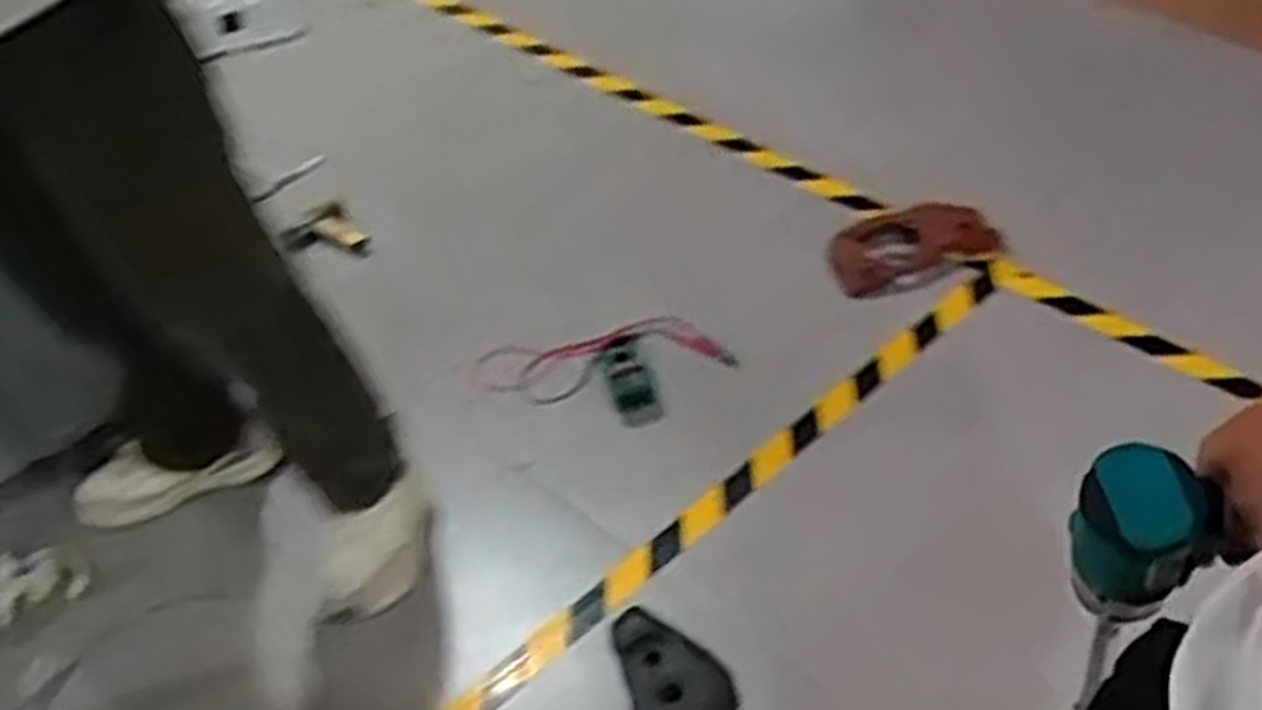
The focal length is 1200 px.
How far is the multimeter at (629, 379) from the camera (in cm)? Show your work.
Endpoints: (613, 337), (644, 425)
Physical span ~ 14.1 cm
Span in the image = sqrt((644 - 613)**2 + (425 - 337)**2) = 93 px
Depth = focal length * physical span / span in the image = 1200 * 14.1 / 93 = 181.9 cm
